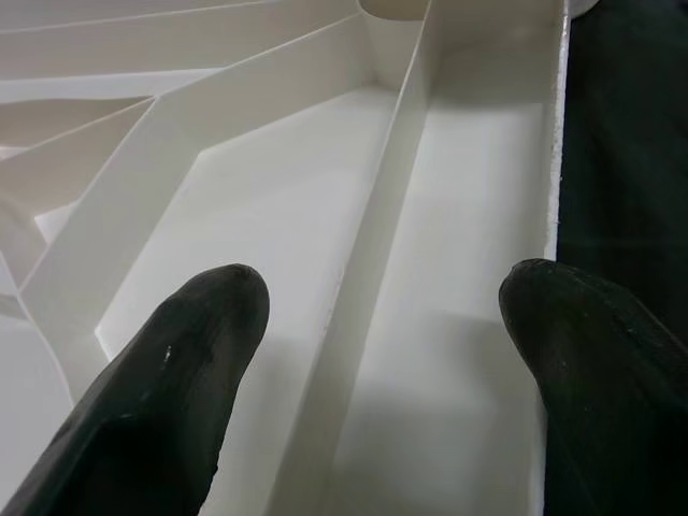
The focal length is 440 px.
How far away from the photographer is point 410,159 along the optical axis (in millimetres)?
172

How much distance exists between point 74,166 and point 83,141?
1.3 cm

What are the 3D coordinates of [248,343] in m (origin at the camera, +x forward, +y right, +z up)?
(0.091, -0.022, -0.019)

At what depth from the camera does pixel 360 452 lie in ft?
0.383

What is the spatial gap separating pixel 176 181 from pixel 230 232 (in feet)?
0.163

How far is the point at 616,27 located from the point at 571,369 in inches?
7.15

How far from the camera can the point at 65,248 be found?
16.8 cm

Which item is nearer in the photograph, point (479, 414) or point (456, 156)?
point (479, 414)

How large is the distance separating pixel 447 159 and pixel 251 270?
0.338 ft

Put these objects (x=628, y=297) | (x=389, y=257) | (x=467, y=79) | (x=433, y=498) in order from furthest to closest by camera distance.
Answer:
(x=467, y=79)
(x=389, y=257)
(x=433, y=498)
(x=628, y=297)

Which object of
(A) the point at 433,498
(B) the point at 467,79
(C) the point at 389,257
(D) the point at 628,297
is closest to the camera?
(D) the point at 628,297

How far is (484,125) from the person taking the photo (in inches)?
6.88

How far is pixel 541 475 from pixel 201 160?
198 mm

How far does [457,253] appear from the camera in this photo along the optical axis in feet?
0.482

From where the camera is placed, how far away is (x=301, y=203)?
18.3cm

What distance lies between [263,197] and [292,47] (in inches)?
2.87

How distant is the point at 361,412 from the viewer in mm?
122

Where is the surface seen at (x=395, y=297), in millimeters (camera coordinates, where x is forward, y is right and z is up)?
(143, 15, -14)

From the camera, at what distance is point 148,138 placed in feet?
0.645

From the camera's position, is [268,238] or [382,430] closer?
[382,430]

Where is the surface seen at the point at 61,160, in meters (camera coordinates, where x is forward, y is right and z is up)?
(0.205, -0.139, 0.045)

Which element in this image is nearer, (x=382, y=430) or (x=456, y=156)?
(x=382, y=430)

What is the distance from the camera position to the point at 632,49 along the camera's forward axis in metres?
0.179
